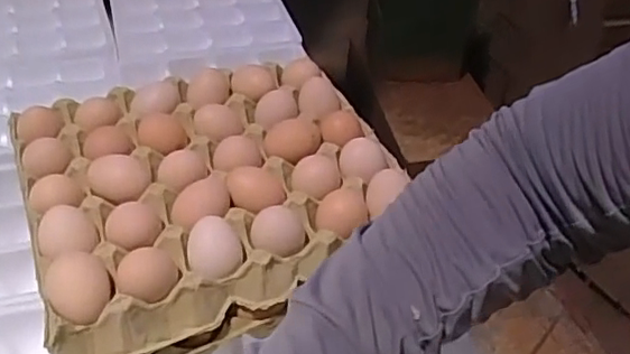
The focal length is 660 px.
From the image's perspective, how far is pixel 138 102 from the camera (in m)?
0.61

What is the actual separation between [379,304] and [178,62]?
1.994 feet

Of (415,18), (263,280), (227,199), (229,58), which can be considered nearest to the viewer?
(263,280)

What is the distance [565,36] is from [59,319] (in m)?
1.35

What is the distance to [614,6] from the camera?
4.002 ft

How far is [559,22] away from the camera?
1449 mm

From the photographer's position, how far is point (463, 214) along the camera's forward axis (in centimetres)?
33.7

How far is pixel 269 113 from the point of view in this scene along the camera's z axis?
0.61 meters

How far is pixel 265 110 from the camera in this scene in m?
0.61

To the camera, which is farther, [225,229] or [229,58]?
[229,58]

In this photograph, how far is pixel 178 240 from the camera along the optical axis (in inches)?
18.97

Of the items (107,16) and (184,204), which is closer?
(184,204)

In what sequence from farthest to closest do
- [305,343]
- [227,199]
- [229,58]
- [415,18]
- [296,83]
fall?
[415,18]
[229,58]
[296,83]
[227,199]
[305,343]

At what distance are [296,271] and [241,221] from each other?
0.06 metres

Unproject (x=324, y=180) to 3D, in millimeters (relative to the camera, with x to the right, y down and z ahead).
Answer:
(8, 3, 543)

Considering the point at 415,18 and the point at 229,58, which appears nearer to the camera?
the point at 229,58

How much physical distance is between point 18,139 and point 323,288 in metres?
0.36

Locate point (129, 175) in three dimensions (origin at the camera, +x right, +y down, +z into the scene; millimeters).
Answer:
(-147, -1, 521)

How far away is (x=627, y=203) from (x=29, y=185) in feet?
1.42

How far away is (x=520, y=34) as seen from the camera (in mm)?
1609

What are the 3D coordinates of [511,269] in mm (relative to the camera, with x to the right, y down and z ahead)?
(101, 48, 336)

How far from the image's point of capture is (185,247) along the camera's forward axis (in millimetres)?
485

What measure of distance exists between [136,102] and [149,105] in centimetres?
1.4
